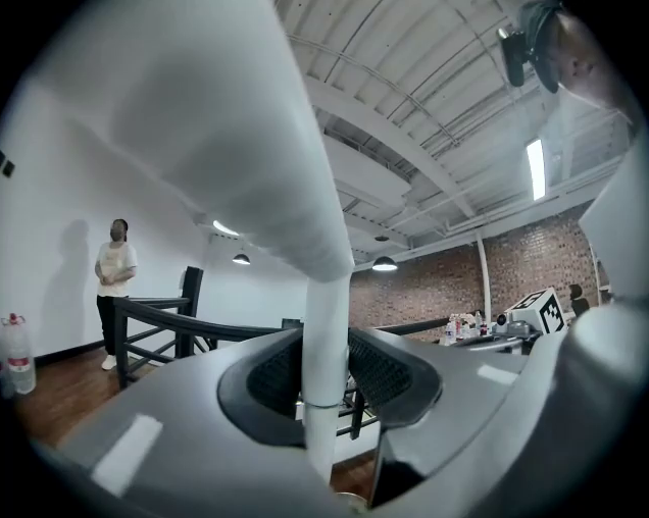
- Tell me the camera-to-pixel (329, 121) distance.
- 1.39 m
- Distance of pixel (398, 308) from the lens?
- 4.02 m
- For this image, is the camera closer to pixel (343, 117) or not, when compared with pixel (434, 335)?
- yes
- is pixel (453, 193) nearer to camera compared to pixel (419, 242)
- yes
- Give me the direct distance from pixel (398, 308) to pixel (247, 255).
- 5.32 m
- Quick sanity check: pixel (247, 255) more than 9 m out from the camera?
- no
